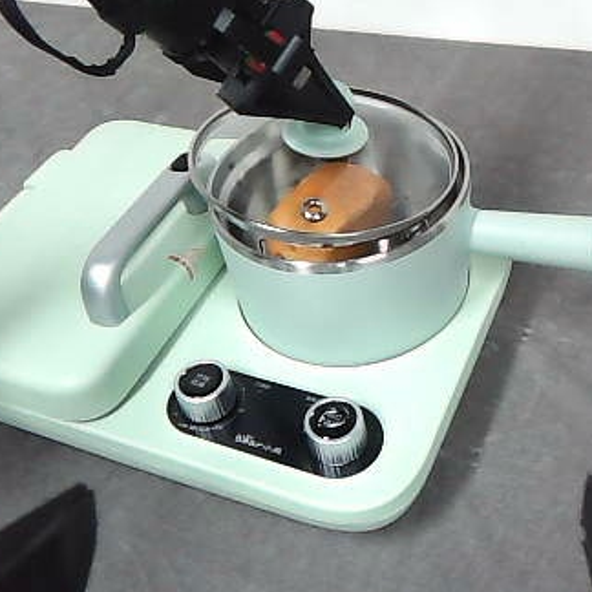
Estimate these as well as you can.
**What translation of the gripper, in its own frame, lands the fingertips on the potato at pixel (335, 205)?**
left by 0.002 m, then down by 0.043 m, then forward by 0.361 m

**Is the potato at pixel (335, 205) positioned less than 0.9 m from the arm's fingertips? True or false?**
true

